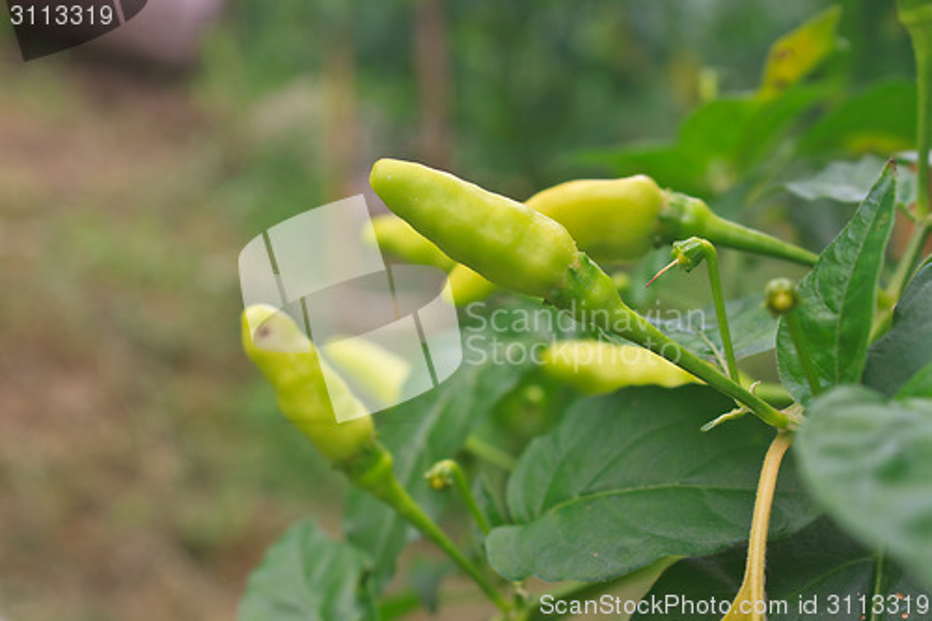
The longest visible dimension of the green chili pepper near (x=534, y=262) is 5.8 centimeters.
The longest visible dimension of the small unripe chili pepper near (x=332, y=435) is 5.5 centimeters.
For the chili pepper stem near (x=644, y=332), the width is 0.3 centimeters.
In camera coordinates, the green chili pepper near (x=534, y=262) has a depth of 15.2 centimeters.
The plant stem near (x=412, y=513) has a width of 0.3 centimeters.
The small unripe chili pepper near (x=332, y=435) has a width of 0.8 centimeters.
